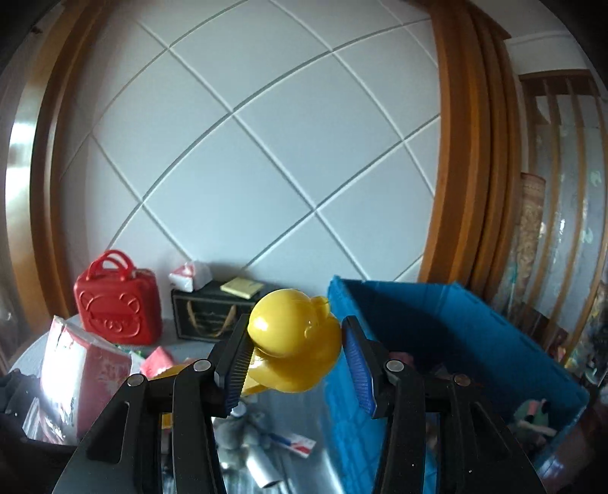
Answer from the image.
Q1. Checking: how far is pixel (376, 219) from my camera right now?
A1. approximately 78.7 centimeters

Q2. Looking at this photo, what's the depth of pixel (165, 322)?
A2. approximately 75.6 centimeters

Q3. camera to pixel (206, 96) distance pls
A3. approximately 58.0 centimeters

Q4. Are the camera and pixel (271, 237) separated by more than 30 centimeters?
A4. yep

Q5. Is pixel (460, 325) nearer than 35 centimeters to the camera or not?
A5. nope

